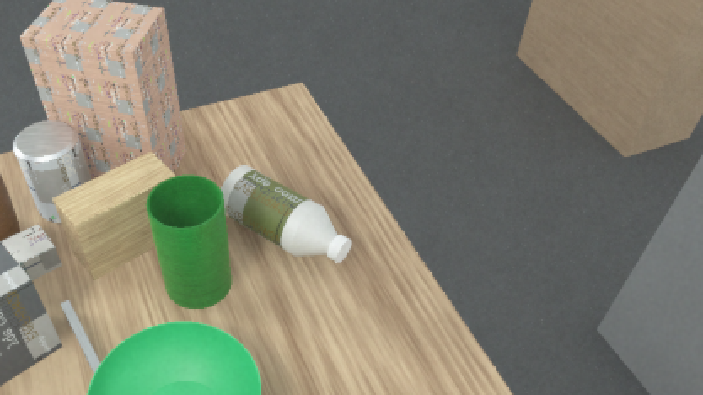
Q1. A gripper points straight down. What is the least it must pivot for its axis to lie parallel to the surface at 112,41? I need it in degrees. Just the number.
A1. 88

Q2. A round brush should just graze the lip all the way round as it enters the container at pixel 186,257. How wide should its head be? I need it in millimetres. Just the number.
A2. 73

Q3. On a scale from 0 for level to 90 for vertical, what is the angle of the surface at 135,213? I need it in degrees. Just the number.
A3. 90

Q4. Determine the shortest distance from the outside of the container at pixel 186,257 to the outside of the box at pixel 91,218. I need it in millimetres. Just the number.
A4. 39

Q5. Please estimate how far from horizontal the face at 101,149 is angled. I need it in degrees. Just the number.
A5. 90

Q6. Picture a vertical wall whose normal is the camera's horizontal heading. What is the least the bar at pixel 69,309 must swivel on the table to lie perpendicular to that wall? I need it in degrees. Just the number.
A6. 38

